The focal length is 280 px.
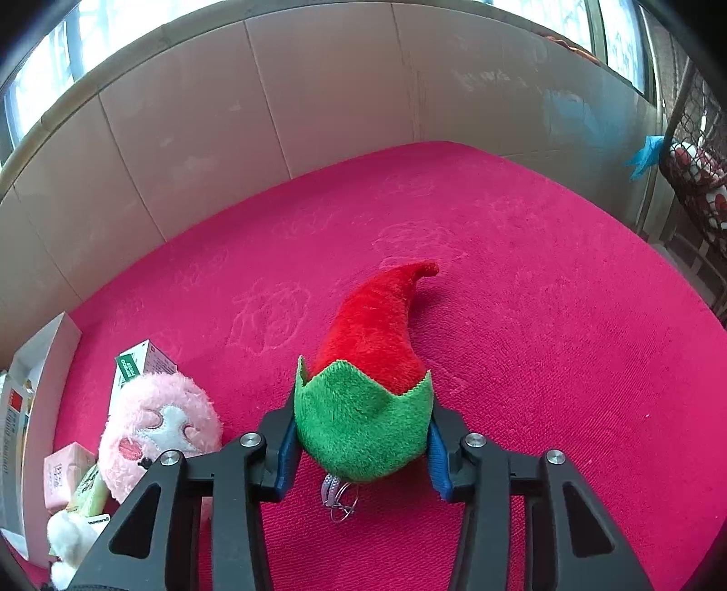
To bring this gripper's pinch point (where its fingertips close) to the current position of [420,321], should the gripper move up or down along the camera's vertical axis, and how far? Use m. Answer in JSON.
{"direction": "up", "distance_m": 0.032}

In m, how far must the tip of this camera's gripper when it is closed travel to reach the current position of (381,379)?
0.042

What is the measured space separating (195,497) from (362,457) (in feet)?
0.182

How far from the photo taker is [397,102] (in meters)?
0.309

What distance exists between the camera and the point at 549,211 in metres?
0.204

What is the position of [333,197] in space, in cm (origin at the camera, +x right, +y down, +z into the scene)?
(-2.7, -12.1, 27.3)

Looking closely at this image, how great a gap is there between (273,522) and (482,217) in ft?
0.826

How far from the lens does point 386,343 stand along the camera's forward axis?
10.4 cm

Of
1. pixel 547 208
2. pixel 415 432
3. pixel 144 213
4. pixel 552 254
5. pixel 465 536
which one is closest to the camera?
pixel 465 536

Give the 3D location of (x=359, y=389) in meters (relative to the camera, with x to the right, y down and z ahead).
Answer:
(0.000, 0.023, 0.082)

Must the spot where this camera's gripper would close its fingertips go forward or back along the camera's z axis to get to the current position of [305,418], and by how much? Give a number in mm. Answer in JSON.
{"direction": "back", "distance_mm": 42}

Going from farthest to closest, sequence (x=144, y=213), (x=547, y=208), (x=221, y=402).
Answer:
1. (x=144, y=213)
2. (x=547, y=208)
3. (x=221, y=402)

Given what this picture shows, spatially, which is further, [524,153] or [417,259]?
[524,153]

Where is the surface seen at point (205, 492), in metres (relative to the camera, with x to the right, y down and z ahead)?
(-0.046, 0.053, 0.061)

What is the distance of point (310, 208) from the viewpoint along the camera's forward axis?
268 mm

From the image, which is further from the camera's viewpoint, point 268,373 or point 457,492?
point 268,373

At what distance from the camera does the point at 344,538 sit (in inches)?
3.49

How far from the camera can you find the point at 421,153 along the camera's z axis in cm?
32.7

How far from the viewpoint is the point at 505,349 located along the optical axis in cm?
13.2

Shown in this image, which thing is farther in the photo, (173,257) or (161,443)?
(173,257)

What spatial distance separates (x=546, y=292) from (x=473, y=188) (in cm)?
14.6

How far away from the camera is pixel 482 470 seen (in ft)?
0.205

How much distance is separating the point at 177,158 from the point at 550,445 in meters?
0.426

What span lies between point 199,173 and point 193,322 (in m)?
0.213

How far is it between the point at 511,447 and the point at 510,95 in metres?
0.564

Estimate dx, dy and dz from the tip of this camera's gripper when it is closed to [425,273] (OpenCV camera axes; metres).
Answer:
(0.038, -0.060, 0.031)

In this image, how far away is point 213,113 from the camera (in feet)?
0.766
